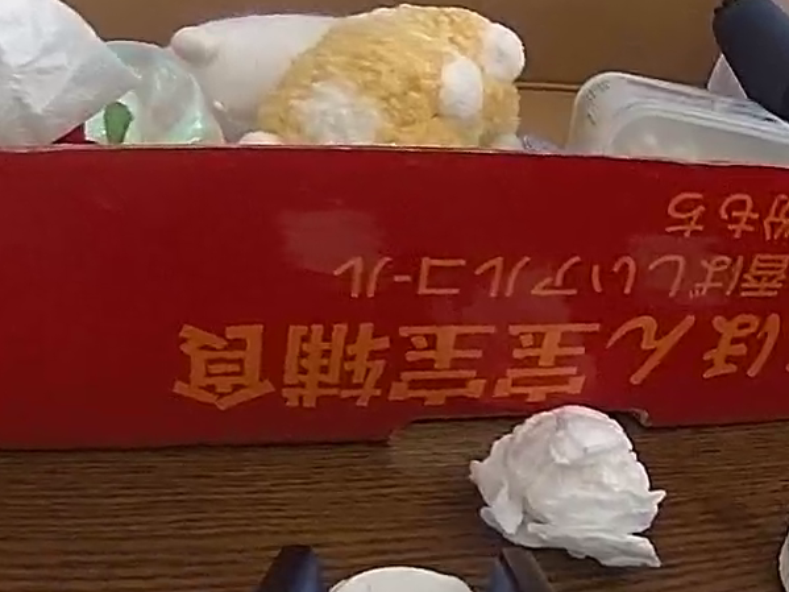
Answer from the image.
Query: Which is closest to the camera between the yellow-and-white plush toy at (398, 74) and the tissue at (565, 479)?
Result: the tissue
Query: What's the camera's distance to the cardboard box at (75, 294)?
Result: 0.177 m
Query: How wide is the tissue at (565, 479) where the fingers would close on it?
Result: 0.037 m
